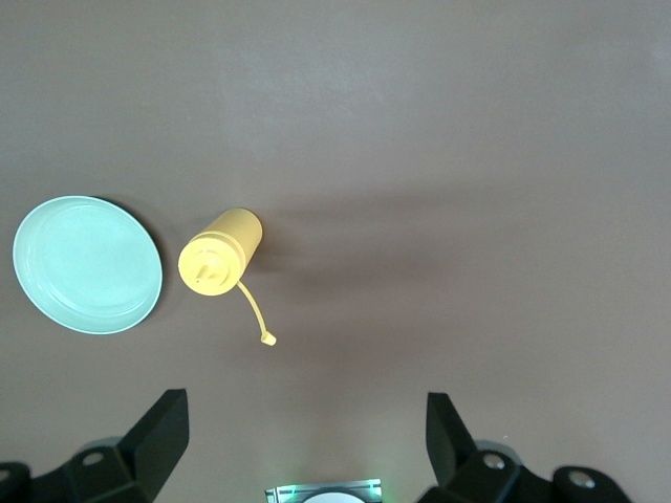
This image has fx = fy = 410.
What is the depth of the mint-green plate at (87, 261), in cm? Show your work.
Physical size ≈ 19.9 cm
Edge pixels: (33, 210), (142, 319)
Apparent size = √((142 - 33)² + (319 - 210)²) = 154 px
Depth = focal length · physical size / apparent size = 410 · 19.9 / 154 = 53.0 cm
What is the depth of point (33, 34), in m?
0.489
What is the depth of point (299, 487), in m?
0.693
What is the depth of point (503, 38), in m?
0.495
